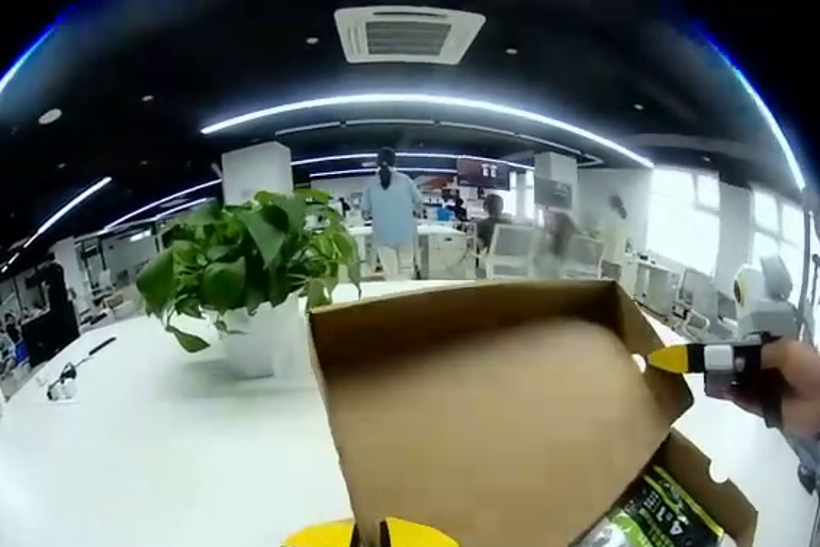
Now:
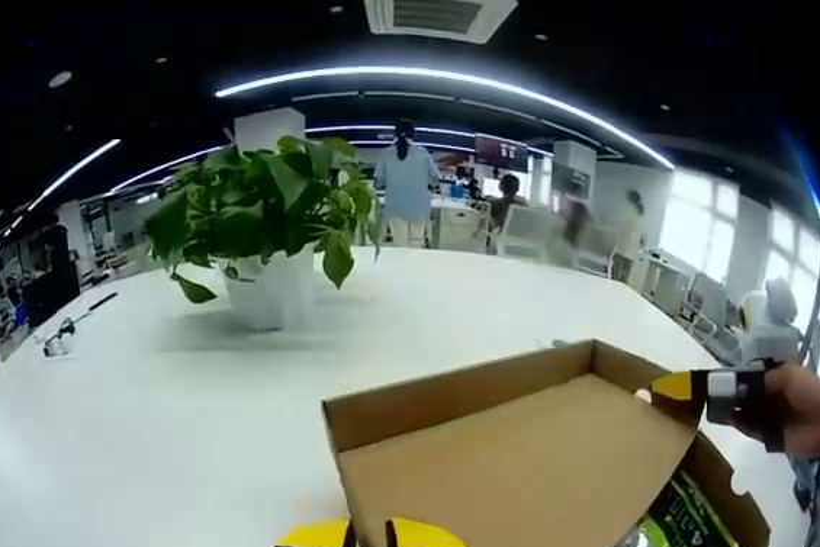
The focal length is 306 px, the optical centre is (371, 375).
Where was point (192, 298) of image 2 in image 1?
[186, 347]
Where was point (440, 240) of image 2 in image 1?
[429, 266]
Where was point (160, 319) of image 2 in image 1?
[157, 367]
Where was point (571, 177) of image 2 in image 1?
[553, 190]
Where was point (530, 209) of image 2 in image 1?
[515, 227]
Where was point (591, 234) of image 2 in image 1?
[577, 244]
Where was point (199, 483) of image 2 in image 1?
[202, 525]
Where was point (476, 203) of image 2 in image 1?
[463, 225]
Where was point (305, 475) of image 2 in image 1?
[298, 514]
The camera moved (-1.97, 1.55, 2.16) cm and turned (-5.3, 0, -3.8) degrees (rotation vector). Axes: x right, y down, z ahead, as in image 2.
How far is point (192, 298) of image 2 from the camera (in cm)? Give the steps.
Same point in image 1: (186, 347)
Lens distortion: too large to triangulate
Estimated depth: about 44.4 cm
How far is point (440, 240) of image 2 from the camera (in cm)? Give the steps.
Same point in image 1: (429, 266)
Lens distortion: too large to triangulate
Estimated depth: about 267.8 cm
